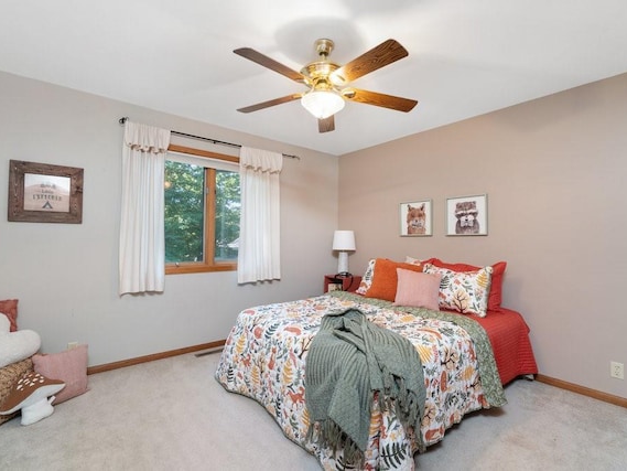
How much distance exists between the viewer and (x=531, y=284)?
2890 mm

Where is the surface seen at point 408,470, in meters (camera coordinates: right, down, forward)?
(0.45, 1.13, 1.52)

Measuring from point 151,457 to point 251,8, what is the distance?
8.46ft

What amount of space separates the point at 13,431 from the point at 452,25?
12.0 feet

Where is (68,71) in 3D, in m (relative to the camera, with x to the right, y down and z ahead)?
(-1.92, -1.29, 2.41)

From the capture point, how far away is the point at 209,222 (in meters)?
3.53

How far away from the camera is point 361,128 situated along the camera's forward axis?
143 inches

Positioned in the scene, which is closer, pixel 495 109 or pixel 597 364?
pixel 597 364

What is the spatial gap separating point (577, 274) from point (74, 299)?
4.29 meters

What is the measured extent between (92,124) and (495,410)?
404 cm

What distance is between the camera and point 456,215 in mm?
3422

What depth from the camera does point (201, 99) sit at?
9.52 ft

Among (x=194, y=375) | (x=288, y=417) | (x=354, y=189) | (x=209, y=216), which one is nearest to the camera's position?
(x=288, y=417)

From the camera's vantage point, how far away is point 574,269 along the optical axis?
2.66 meters

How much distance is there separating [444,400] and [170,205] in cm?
299

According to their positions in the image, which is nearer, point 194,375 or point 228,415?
point 228,415

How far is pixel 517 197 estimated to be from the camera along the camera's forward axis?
9.81ft

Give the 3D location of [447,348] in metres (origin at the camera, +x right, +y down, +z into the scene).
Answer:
(0.82, 0.69, 1.95)

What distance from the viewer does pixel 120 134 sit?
9.63 feet

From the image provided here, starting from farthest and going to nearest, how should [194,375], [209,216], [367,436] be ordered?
[209,216], [194,375], [367,436]

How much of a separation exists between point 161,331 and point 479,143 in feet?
12.4

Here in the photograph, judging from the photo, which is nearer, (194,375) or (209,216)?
(194,375)

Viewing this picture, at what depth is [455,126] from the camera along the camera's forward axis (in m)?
3.44
